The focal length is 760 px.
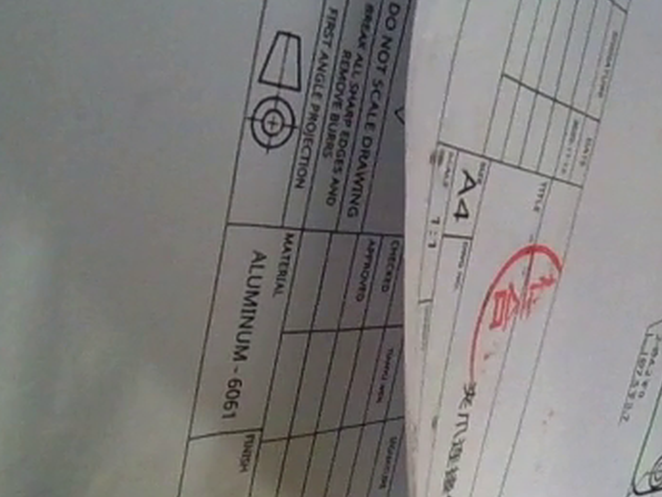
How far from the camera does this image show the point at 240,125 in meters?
0.080

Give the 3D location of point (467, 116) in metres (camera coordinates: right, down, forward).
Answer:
(0.017, -0.017, 0.096)

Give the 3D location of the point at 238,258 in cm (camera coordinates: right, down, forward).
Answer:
(-1.0, 0.1, 8.4)

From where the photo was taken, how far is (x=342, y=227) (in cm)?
9.0

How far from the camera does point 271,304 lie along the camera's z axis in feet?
0.289

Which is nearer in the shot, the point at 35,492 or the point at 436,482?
the point at 35,492

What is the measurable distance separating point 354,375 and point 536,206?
36 mm

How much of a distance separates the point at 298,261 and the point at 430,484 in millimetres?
46

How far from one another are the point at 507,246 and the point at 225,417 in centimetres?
4.6

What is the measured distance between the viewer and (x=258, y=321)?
0.088 metres

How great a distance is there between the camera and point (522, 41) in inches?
3.84

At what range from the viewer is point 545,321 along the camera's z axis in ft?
0.382

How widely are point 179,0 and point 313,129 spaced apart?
19mm

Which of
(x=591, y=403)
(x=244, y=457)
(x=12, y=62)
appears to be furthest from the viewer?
(x=591, y=403)

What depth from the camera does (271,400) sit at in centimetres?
9.3

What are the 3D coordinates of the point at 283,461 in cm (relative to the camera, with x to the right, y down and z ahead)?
(-0.6, 2.7, 9.6)

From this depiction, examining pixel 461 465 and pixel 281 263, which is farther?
pixel 461 465

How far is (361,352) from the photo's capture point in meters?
0.098

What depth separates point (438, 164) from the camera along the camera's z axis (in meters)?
0.095

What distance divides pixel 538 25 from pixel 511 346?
1.83 inches

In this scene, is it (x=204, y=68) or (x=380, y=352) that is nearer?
(x=204, y=68)

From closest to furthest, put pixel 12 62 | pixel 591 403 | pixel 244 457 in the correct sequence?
1. pixel 12 62
2. pixel 244 457
3. pixel 591 403

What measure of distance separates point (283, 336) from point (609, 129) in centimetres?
5.9
